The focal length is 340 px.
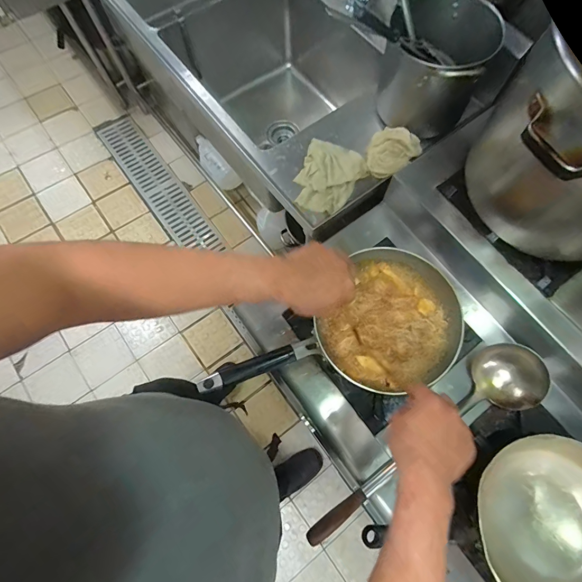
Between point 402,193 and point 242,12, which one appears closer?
point 402,193

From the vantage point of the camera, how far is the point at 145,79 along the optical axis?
219.4cm

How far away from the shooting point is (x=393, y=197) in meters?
0.81

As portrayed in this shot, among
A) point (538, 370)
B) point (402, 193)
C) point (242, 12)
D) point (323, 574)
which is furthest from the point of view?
point (323, 574)

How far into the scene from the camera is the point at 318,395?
716 millimetres

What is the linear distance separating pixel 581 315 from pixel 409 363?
14.49 inches

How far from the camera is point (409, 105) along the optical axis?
0.81 metres

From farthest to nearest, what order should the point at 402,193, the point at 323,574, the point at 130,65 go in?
1. the point at 130,65
2. the point at 323,574
3. the point at 402,193

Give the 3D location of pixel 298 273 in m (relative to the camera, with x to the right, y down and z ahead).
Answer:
(0.013, -0.023, 0.466)

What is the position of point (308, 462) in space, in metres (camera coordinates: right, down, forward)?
(0.082, 0.748, 1.488)

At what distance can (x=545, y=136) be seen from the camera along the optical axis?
47.7 centimetres

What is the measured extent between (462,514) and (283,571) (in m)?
1.17

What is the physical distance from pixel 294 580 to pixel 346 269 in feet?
4.95

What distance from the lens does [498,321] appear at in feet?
2.56

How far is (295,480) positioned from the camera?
147.2cm

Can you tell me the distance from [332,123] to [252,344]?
0.62 metres

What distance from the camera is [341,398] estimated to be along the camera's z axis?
27.92 inches

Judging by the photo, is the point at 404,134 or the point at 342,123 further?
the point at 342,123

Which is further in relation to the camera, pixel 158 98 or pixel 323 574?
pixel 158 98

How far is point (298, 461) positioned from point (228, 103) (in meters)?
1.56

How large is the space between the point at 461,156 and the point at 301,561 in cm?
159.3

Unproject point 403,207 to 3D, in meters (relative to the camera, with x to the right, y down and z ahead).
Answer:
(0.277, -0.202, 0.818)

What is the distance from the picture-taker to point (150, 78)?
7.186 feet
